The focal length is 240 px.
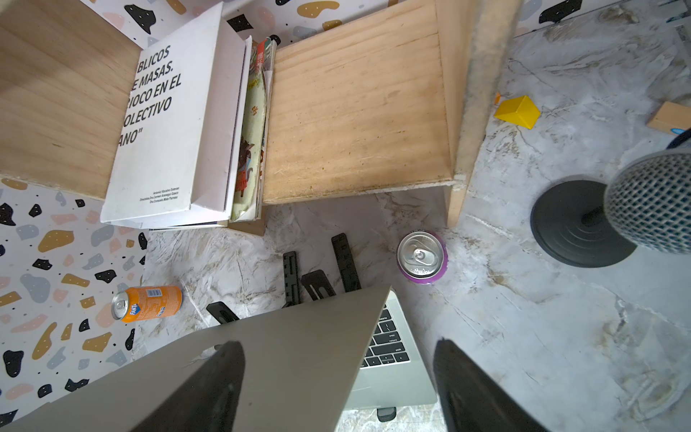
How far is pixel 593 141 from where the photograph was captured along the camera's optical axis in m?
0.35

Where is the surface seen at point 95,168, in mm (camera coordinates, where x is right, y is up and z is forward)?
(-277, 48, 272)

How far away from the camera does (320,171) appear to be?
257 mm

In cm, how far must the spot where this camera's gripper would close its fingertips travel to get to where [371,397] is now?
34.2

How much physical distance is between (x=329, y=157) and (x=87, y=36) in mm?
304

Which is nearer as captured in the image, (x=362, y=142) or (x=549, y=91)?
(x=362, y=142)

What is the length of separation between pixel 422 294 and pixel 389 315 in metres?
0.13

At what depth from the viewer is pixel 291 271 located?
48.4 centimetres

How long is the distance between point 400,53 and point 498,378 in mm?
409

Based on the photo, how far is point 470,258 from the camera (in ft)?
1.24

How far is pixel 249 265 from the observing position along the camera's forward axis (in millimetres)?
534

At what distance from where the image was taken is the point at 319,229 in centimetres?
48.5

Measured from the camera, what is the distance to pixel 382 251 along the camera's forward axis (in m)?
0.43

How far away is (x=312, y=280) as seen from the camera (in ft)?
0.93

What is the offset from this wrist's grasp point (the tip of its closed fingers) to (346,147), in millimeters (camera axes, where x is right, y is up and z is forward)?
(5, 116, 156)

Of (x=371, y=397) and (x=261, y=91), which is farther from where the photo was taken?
(x=371, y=397)

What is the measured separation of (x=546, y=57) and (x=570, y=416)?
1.608ft

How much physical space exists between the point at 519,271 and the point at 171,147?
0.47m

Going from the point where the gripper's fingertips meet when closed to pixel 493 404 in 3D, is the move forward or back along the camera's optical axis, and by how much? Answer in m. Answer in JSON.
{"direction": "back", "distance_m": 0.032}

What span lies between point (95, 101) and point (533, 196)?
1.924 ft

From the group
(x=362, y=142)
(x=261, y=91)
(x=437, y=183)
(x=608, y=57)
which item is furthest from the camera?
(x=608, y=57)

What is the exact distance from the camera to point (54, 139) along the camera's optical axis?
0.24 meters

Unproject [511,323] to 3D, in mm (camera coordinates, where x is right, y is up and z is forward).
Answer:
(242, -143, 343)

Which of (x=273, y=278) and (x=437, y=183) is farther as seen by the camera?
(x=273, y=278)

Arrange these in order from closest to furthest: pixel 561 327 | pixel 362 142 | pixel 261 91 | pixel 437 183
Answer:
pixel 437 183, pixel 362 142, pixel 261 91, pixel 561 327

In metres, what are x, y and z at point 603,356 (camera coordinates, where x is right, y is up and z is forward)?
(0.329, -0.166, 0.302)

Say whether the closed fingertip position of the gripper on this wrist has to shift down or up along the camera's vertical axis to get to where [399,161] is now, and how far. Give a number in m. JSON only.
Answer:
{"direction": "up", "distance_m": 0.097}
